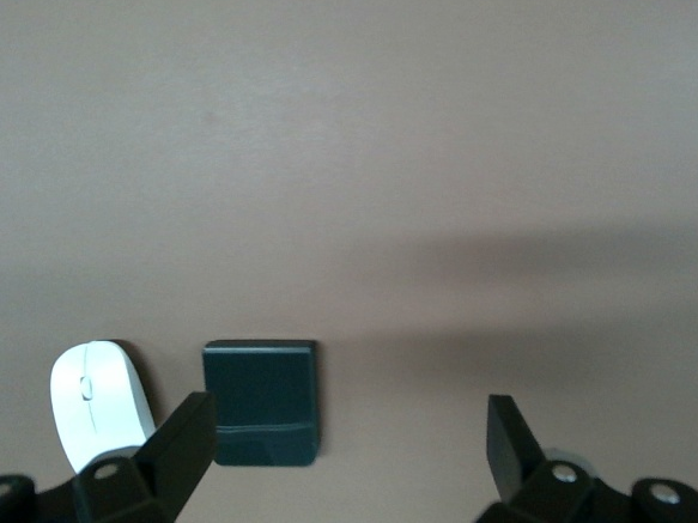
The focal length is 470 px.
Prompt: Is the white mouse at (102, 414) higher or lower than the gripper's aim point in the wrist camera, and by what distance, in cm?
Response: 6.9 centimetres down

Prompt: Give the lateral move that would center the gripper on the white mouse at (102, 414). Use cm.
Response: 17.1 centimetres left

Prompt: How far must you still advance to be level with the white mouse at (102, 414), in cm?
Response: 12.6 centimetres

